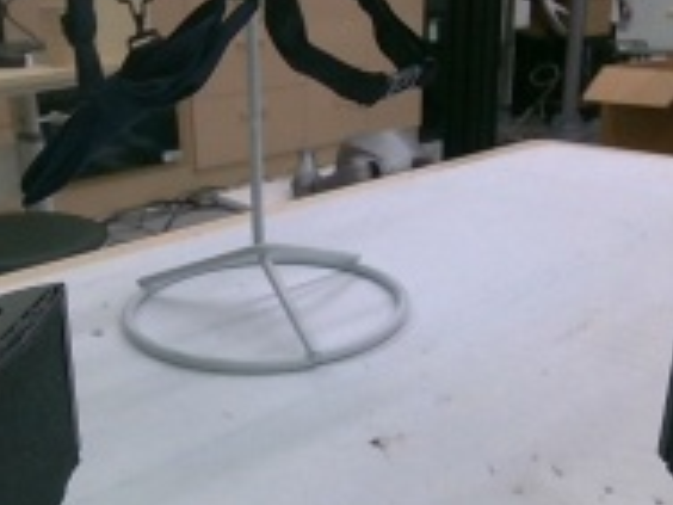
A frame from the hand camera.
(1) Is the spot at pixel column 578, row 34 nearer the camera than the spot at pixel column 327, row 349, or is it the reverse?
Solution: spot at pixel column 327, row 349
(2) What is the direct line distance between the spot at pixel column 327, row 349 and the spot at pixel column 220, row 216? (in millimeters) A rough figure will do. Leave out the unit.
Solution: 2544
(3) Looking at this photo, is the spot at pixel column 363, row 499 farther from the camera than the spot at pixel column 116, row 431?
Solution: No
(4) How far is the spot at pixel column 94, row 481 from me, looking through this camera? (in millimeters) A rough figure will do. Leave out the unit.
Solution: 243
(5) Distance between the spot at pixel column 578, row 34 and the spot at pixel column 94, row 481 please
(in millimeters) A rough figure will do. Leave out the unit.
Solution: 3597
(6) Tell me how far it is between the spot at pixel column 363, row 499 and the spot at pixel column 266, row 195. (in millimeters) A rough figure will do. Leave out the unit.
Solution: 2732
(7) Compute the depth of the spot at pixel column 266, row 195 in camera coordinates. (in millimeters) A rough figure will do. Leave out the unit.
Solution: 2938
